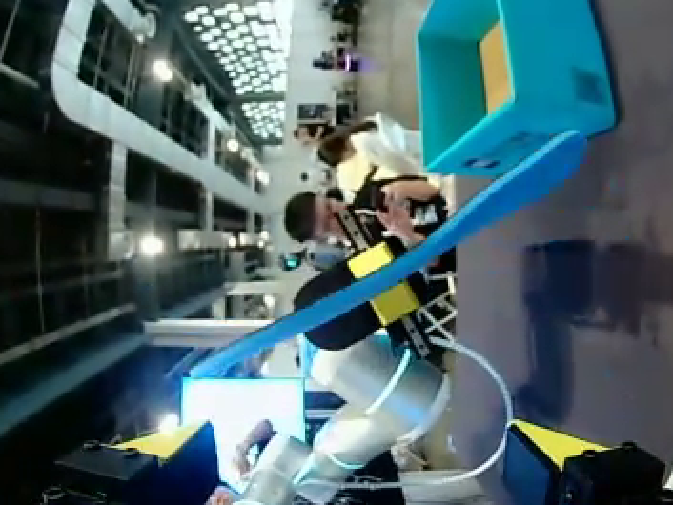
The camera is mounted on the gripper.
### How much distance separates the camera from the teal box @ [515, 40]?
0.35 m

### Point [550, 27] is how far from the camera?
0.35 m

### From where this photo was taken, how far away is point [103, 349]?
5.81 m

### Checking: how far is point [153, 216] from my camera right now?
7.20 m

### In the actual world, the teal box @ [515, 40] is how far from point [103, 349]?
7.07 m

### Report the point-to-point distance between point [105, 50] and point [582, 277].
7.45 m

### At what distance from the camera does point [550, 450] appear?
0.08 m

